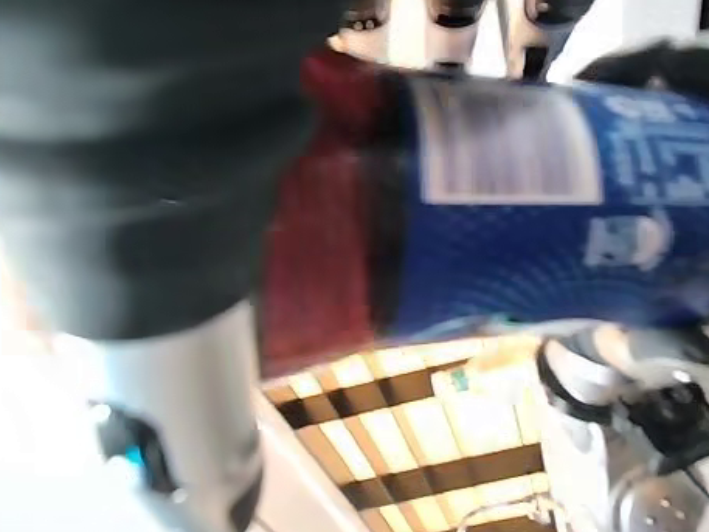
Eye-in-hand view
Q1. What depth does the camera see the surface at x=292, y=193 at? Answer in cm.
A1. 7.9cm.

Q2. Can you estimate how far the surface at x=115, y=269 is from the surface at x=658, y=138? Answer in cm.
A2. 10.0cm.

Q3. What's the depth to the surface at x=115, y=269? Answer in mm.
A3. 59mm.

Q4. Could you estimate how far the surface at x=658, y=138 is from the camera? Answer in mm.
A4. 96mm.

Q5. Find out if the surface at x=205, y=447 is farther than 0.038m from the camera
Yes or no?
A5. Yes.

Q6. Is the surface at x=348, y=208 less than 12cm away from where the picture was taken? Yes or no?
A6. Yes.

